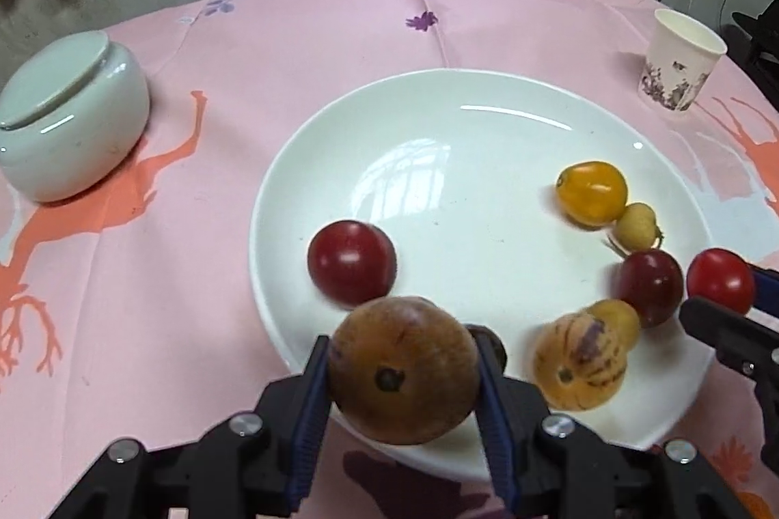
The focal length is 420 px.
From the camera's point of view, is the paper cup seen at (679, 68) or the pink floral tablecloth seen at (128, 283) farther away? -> paper cup
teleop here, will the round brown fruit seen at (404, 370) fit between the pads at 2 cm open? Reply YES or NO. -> NO
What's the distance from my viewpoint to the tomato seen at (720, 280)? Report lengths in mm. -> 126
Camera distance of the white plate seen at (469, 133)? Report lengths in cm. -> 26.9
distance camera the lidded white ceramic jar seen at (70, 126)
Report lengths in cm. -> 20.3
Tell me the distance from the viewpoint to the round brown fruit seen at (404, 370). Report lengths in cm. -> 9.4
